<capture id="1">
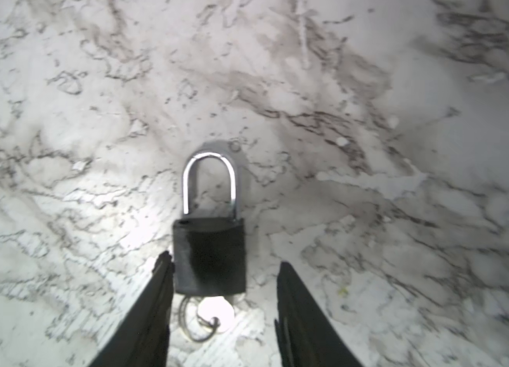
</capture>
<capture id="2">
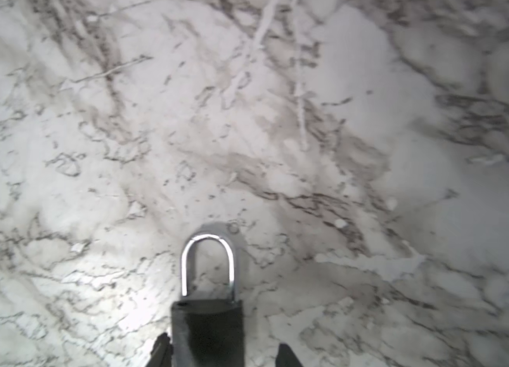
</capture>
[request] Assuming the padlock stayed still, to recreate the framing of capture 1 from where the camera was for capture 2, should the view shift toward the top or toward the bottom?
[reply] toward the bottom
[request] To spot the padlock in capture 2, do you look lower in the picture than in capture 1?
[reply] yes
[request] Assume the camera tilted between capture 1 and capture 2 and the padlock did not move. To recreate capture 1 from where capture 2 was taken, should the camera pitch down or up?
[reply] down
